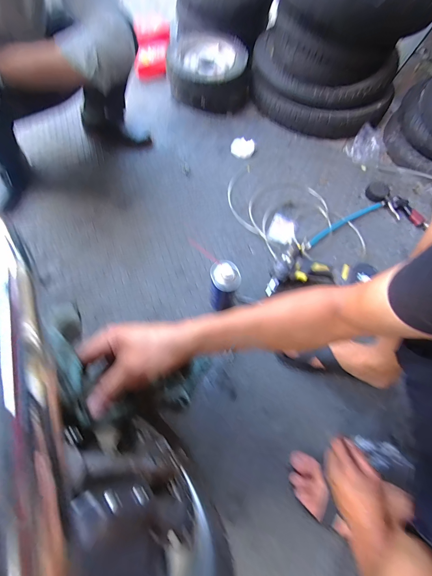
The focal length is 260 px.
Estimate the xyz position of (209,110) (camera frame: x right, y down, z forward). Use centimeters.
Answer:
(-2.9, -72.6, 106.0)

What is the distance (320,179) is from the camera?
0.950 metres

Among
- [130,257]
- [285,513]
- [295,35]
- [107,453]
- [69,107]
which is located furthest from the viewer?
[69,107]

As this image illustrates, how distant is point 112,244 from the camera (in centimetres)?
78.8

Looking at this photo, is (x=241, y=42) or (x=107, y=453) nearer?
(x=107, y=453)

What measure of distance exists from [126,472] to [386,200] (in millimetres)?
1049

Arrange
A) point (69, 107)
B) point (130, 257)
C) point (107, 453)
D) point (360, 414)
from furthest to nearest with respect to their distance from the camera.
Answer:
point (69, 107) → point (130, 257) → point (360, 414) → point (107, 453)

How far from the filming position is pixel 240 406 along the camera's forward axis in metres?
0.629

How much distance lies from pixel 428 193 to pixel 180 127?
0.924 m

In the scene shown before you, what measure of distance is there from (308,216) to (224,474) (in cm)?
76.9

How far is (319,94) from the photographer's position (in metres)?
1.004

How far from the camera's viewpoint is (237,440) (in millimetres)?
604

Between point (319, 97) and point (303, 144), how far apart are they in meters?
0.184

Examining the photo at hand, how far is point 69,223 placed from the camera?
797mm

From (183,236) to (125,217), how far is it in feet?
0.643

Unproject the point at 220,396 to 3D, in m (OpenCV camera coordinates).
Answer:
(0.010, 0.255, 0.633)

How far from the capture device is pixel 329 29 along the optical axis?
909mm

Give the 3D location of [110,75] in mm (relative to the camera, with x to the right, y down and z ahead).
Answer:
(-223, -447, 543)

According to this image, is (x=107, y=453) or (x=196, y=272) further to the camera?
(x=196, y=272)

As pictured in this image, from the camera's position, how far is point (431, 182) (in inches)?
36.75

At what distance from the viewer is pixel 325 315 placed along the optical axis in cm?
37.9

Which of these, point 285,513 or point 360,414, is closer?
point 285,513

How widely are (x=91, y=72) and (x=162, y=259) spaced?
1.455ft
